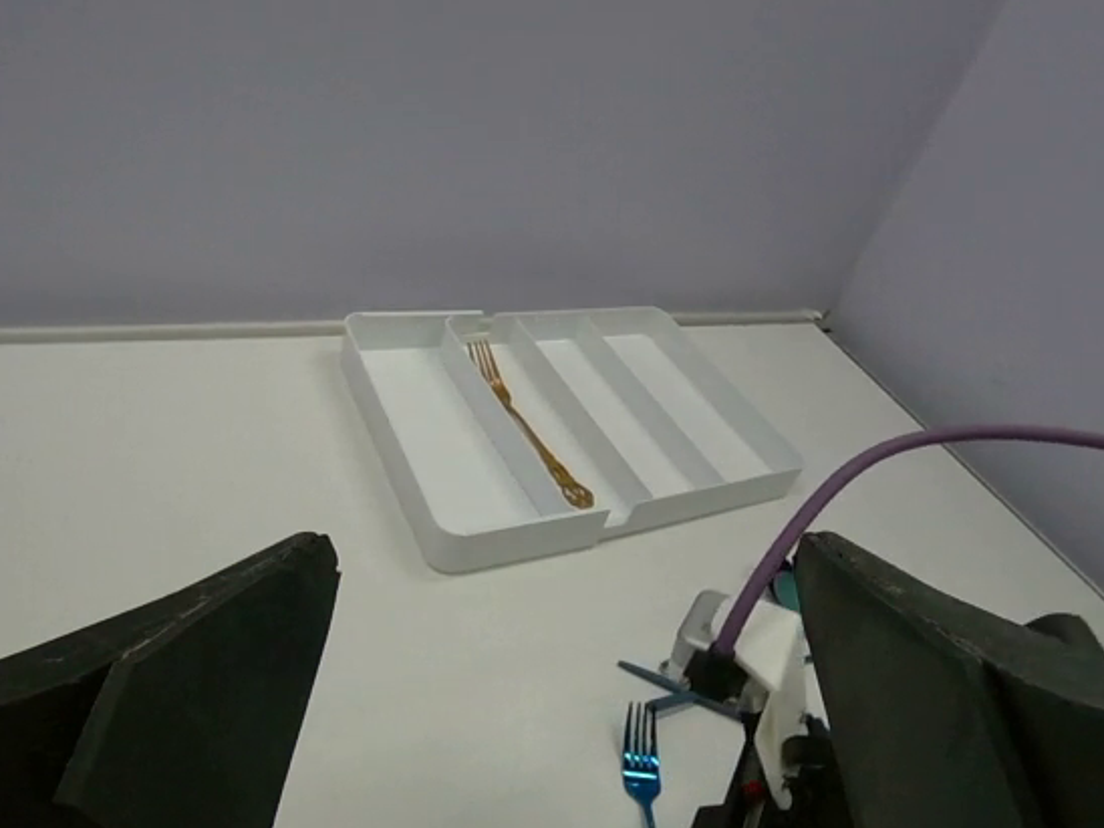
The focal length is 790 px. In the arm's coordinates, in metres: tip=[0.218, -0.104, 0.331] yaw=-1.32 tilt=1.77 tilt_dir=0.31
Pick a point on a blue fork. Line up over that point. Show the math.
Blue fork: at (639, 762)
Going straight down, the gripper lands: below the picture
Offset right in the picture ≈ 0.127 m
Offset up in the picture ≈ 0.152 m
Picture right, in the arm's axes = (cos(yaw), sin(yaw)) = (cos(-1.32), sin(-1.32)) = (0.248, -0.969)
Picture up, in the arm's axes = (-sin(yaw), cos(yaw)) = (0.969, 0.248)
Move = offset right × picture right + offset up × picture up = 0.127 × (0.248, -0.969) + 0.152 × (0.969, 0.248) = (0.179, -0.085) m
Goal = tip + move = (0.218, -0.104) + (0.179, -0.085) = (0.397, -0.189) m
Distance to move = √(0.179² + (-0.085)²) = 0.198 m
Lined up before the move (within 0.02 m)? 0.198 ≥ 0.02, so no
